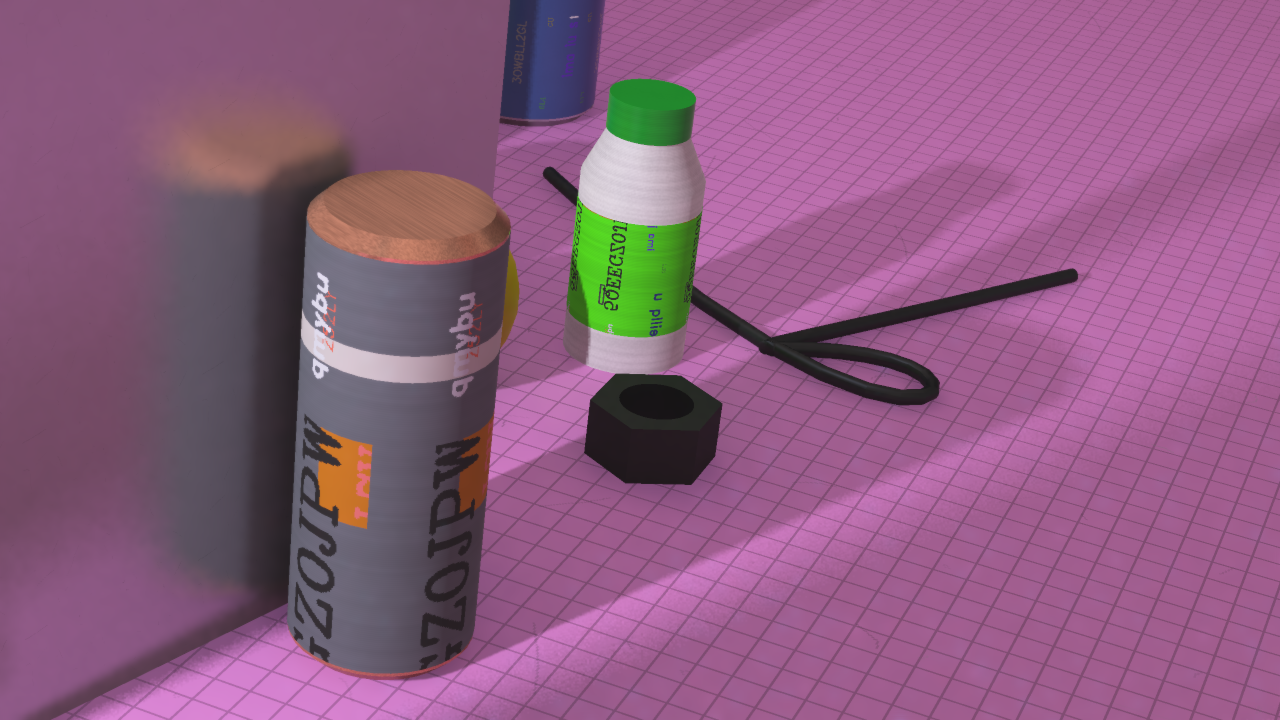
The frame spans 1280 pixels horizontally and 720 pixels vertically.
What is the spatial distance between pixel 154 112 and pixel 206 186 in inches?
1.16

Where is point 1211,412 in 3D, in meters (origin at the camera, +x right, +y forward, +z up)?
(0.208, 0.855, -0.019)

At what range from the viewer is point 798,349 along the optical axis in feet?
2.805

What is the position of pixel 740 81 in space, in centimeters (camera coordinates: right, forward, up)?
(4.8, 111.8, 13.3)

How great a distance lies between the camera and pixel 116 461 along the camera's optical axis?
0.601 metres

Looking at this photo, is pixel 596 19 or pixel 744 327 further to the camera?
pixel 596 19

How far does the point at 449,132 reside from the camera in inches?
25.89

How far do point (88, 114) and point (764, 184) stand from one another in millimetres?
490

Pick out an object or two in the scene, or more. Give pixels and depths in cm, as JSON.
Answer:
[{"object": "nut", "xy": [653, 429], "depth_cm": 75.4}, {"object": "bottle", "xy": [636, 233], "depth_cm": 80.6}]

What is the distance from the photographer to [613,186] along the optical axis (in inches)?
31.60

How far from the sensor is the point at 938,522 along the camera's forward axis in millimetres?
761

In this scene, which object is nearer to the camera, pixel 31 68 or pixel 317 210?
pixel 31 68

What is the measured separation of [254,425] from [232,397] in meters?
0.014

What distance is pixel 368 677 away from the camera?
0.647 meters

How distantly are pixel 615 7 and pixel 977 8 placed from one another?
0.673 feet

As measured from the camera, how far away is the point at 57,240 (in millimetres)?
557

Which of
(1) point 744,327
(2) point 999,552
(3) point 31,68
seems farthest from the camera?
(1) point 744,327

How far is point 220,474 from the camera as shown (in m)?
0.634
